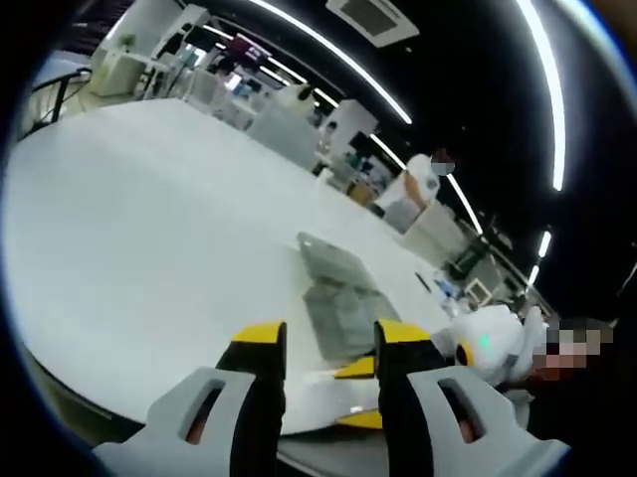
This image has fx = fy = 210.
(1) I'm checking: point (470, 291) further than 3 m from the camera?
Solution: No
(2) What's the distance from my viewpoint to point (372, 395) (meters)?
Solution: Measured from the camera, point (372, 395) is 0.218 m away.
(3) How far is the white table at pixel (149, 219) to point (356, 228) (meters)?
Solution: The segment joining the white table at pixel (149, 219) and point (356, 228) has a length of 0.757 m.
(4) What depth would a depth sensor at the camera report for the white table at pixel (149, 219) (meters)?
Solution: Measured from the camera, the white table at pixel (149, 219) is 0.208 m away.
(5) Depth to point (162, 271), please. Use meters.
Solution: Point (162, 271) sits 0.176 m from the camera.
